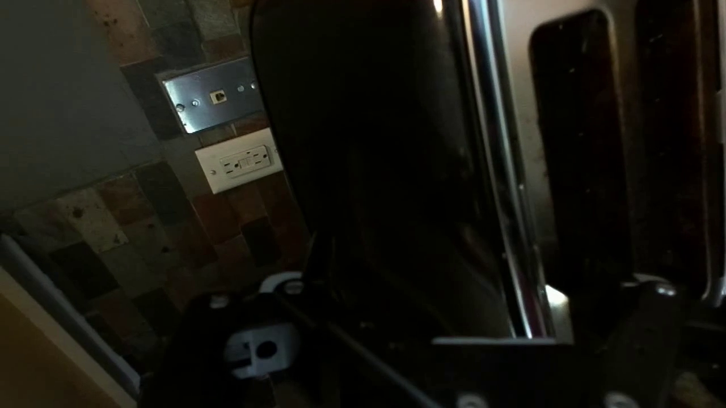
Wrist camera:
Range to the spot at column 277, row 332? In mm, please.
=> Its depth is about 114 millimeters.
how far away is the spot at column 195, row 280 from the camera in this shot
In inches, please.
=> Its depth is about 27.4 inches.
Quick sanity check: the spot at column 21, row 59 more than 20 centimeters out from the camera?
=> Yes
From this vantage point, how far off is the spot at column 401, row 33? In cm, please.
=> About 14.0 centimeters.
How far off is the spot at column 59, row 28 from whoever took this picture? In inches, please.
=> Approximately 18.0 inches.
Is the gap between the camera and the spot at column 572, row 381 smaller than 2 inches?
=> No
